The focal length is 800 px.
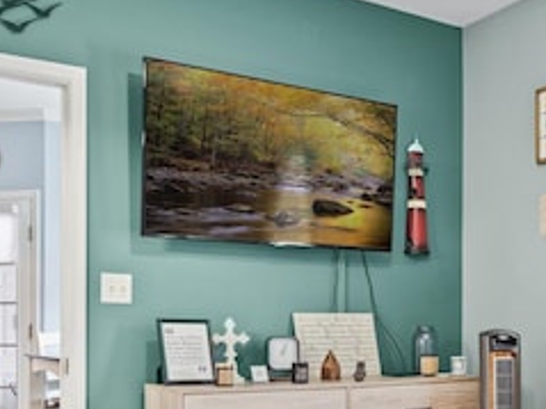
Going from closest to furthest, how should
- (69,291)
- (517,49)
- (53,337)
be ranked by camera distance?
(69,291)
(517,49)
(53,337)

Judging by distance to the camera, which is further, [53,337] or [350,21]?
[53,337]

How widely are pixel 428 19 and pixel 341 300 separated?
5.28 ft

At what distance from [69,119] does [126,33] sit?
0.46 m

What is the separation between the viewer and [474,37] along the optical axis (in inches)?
175

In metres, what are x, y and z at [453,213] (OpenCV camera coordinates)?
(0.99, 0.05, 4.34)

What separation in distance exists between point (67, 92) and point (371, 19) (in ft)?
5.25

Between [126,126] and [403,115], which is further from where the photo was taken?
[403,115]

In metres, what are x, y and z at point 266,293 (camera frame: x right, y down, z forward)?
(-0.03, 0.42, 3.80)

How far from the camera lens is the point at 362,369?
140 inches

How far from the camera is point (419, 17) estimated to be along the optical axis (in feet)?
14.4

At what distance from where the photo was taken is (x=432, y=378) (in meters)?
3.62

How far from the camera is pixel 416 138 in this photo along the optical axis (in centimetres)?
429

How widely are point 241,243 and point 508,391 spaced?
1402mm

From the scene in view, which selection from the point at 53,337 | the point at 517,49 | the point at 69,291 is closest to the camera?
the point at 69,291

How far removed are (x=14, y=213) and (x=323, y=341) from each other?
3.66 m

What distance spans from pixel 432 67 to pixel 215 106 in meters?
1.35

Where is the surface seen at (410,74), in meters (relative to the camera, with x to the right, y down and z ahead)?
(0.74, -0.68, 4.33)

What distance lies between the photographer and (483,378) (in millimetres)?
3424

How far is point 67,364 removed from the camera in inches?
133

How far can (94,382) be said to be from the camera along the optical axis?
3.39 meters

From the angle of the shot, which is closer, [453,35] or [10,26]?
[10,26]

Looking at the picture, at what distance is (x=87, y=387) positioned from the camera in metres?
3.37
